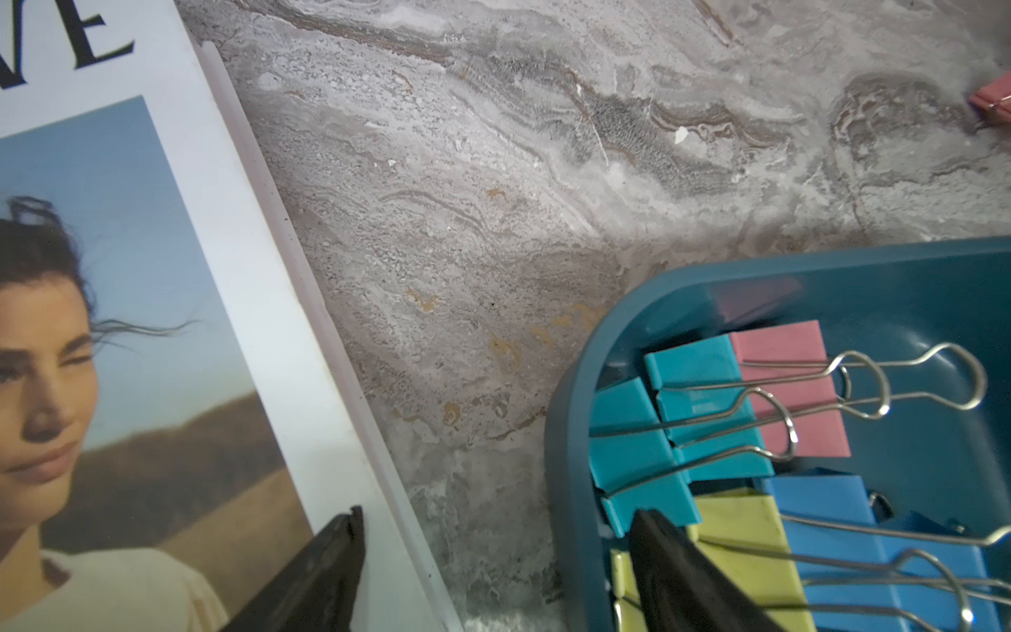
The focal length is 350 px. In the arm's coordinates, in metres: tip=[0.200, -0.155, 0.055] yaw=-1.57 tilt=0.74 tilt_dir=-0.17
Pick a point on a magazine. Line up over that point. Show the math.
Magazine: at (191, 442)
Where the gripper would land: (482, 483)
Error right in the image ~ -0.082 m
Error up in the image ~ 0.019 m
Image right, in the arm's axes = (cos(yaw), sin(yaw)) = (cos(-1.57), sin(-1.57)) = (0.001, -1.000)
Image up, in the arm's axes = (-sin(yaw), cos(yaw)) = (1.000, 0.001)
Move = error right * image right + error up * image up = -0.082 * (0.001, -1.000) + 0.019 * (1.000, 0.001) = (0.019, 0.082) m
Target = tip + move = (0.200, -0.155) + (0.019, 0.082) = (0.219, -0.073) m
Distance to move = sqrt(0.019**2 + 0.082**2) = 0.084 m
Already lined up (within 0.02 m)? 0.084 >= 0.02, so no
